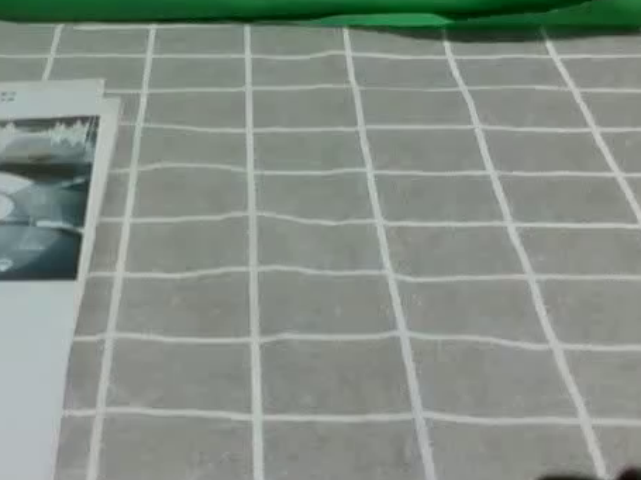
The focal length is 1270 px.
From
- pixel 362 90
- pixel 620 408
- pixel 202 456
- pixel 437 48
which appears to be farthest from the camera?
pixel 437 48

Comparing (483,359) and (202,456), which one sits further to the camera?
(483,359)

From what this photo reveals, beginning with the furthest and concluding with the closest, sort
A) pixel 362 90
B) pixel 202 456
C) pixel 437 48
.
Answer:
pixel 437 48, pixel 362 90, pixel 202 456

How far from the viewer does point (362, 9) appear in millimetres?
637

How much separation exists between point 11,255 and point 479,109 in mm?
244

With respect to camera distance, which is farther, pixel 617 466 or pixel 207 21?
pixel 207 21

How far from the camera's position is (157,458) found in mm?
359

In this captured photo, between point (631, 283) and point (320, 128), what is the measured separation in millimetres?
150

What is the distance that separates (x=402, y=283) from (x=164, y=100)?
168 millimetres

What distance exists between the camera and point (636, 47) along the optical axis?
2.000ft

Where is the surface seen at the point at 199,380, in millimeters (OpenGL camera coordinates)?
(-37, -43, -389)

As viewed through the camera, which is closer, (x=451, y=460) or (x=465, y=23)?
(x=451, y=460)

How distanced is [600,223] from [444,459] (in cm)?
14.6

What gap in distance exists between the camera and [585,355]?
0.409 meters

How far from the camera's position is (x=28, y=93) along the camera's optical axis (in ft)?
1.591

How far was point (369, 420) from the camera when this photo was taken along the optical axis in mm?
378

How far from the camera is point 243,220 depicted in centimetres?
47.1

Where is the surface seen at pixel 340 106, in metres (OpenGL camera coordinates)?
(0.008, 0.058, -0.555)

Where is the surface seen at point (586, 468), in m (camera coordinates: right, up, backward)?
(0.072, -0.063, -0.366)

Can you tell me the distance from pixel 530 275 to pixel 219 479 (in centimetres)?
14.5

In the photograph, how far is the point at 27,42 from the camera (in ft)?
1.992

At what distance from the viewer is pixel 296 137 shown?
1.733 ft

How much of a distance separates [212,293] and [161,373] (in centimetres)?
4.6
